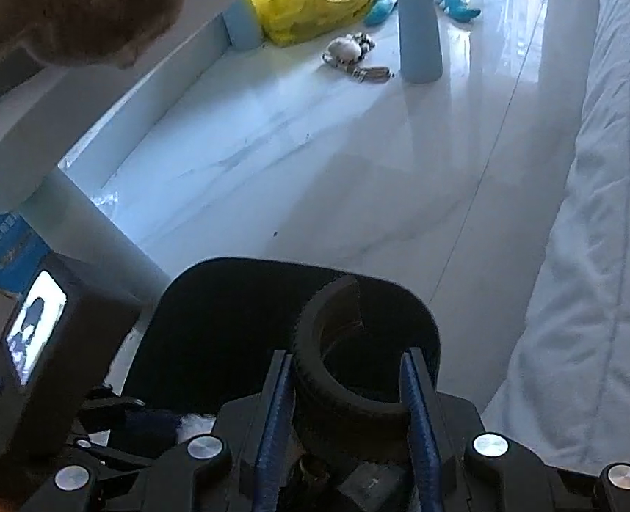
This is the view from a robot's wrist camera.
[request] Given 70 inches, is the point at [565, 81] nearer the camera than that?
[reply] yes
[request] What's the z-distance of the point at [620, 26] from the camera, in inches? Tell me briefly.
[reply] Around 12.5 inches.
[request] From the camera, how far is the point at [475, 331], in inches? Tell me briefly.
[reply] 21.8 inches or so.
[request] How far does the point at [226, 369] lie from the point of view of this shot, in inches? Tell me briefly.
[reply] The camera is 17.0 inches from the point at [226, 369].
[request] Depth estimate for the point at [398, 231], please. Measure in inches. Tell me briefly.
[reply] Approximately 25.9 inches.
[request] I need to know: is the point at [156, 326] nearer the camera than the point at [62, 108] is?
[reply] no
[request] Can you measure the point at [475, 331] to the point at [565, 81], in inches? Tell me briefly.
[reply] 22.1 inches
